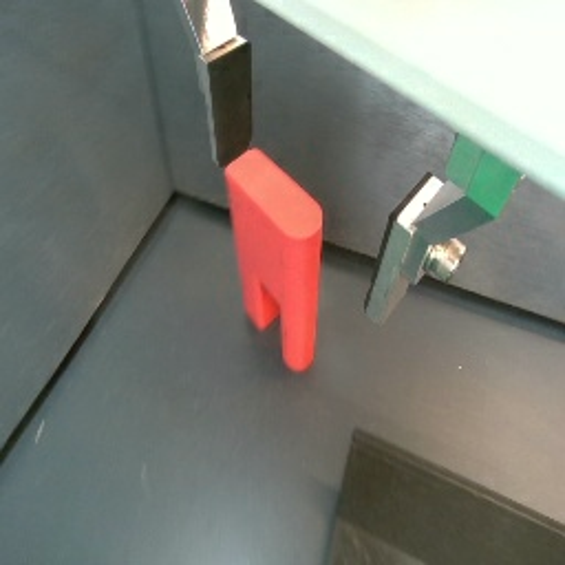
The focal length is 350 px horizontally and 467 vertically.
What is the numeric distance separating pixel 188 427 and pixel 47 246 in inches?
5.69

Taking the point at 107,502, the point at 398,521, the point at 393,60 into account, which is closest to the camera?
the point at 393,60

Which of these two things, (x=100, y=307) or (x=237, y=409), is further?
(x=100, y=307)

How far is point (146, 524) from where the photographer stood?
0.665 ft

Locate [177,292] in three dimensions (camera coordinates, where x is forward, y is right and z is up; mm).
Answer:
(284, -81, -5)

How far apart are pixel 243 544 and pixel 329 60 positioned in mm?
267

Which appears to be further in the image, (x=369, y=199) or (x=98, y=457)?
(x=369, y=199)

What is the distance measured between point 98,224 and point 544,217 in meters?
0.335

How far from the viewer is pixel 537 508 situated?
0.649 feet

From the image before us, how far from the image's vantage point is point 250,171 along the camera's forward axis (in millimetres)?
192

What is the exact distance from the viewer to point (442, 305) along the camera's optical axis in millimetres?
266

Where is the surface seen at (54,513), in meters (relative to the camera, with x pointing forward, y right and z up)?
(0.208, -0.135, -0.104)

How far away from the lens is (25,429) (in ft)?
0.765

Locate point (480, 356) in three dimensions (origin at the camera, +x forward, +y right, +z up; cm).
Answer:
(24.4, 14.6, -3.8)

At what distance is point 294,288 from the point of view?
0.190m

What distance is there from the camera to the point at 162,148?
327 millimetres

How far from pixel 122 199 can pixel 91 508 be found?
7.07 inches

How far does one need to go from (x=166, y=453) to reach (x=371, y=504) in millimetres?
128

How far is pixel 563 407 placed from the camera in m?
0.225

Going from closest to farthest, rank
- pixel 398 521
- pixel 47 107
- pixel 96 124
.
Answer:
pixel 398 521, pixel 47 107, pixel 96 124

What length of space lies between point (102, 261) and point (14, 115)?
9.6 cm

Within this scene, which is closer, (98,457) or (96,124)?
(98,457)

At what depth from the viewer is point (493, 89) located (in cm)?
6.1
